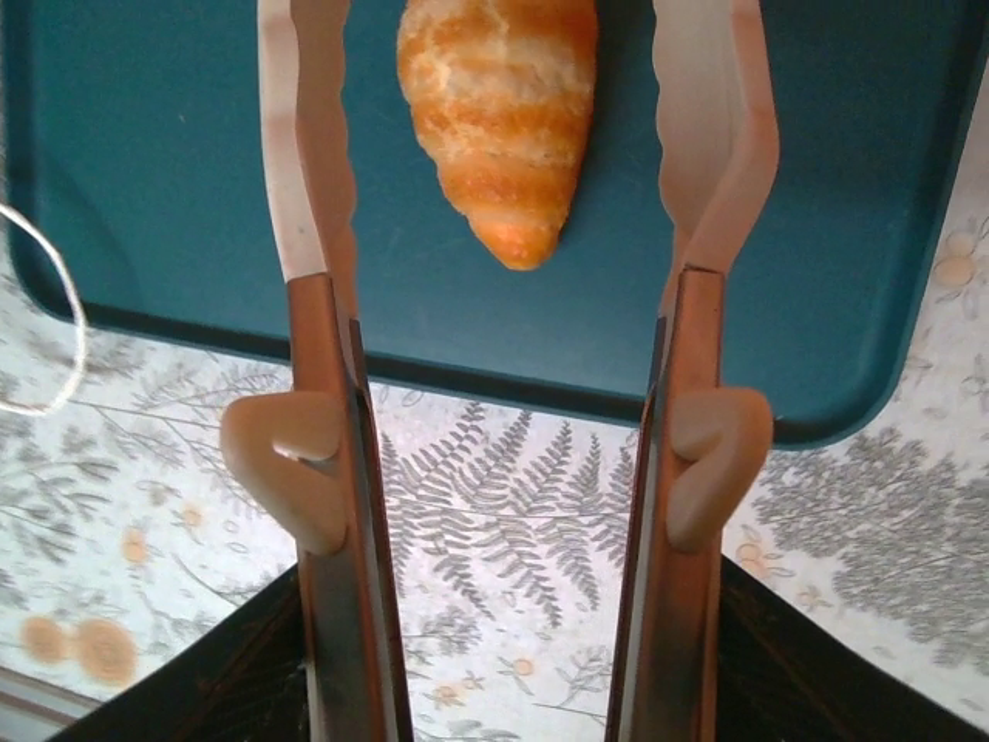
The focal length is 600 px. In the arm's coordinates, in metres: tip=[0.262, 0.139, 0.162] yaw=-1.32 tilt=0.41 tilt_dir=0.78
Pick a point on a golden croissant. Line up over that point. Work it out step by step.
Golden croissant: pixel (496, 73)
Where the gripper would land: (585, 418)
Error right in the picture ≈ -0.022 m
Error up in the picture ≈ 0.114 m
Picture right, in the arm's axes = (cos(yaw), sin(yaw)) = (cos(-1.32), sin(-1.32)) = (0.248, -0.969)
Picture up, in the arm's axes = (-sin(yaw), cos(yaw)) = (0.969, 0.248)
Move = error right * picture right + error up * picture up = -0.022 * (0.248, -0.969) + 0.114 * (0.969, 0.248) = (0.105, 0.050) m
Goal = tip + move = (0.262, 0.139) + (0.105, 0.050) = (0.367, 0.189) m
Distance to move = sqrt(0.105^2 + 0.050^2) = 0.116 m
Lined up before the move (within 0.02 m)? 0.116 >= 0.02, so no
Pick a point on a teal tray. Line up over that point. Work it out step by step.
Teal tray: pixel (132, 93)
Where the gripper would land: (585, 418)
Error right in the picture ≈ -0.197 m
Error up in the picture ≈ 0.140 m
Picture right, in the arm's axes = (cos(yaw), sin(yaw)) = (cos(-1.32), sin(-1.32)) = (0.248, -0.969)
Picture up, in the arm's axes = (-sin(yaw), cos(yaw)) = (0.969, 0.248)
Move = error right * picture right + error up * picture up = -0.197 * (0.248, -0.969) + 0.140 * (0.969, 0.248) = (0.087, 0.226) m
Goal = tip + move = (0.262, 0.139) + (0.087, 0.226) = (0.349, 0.365) m
Distance to move = sqrt(0.087^2 + 0.226^2) = 0.242 m
Lined up before the move (within 0.02 m)? 0.242 >= 0.02, so no
